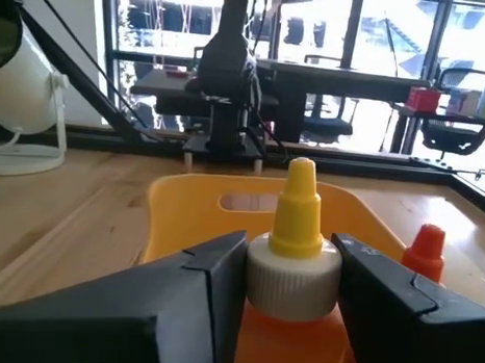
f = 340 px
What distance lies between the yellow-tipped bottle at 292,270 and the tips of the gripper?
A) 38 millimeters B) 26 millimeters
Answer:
B)
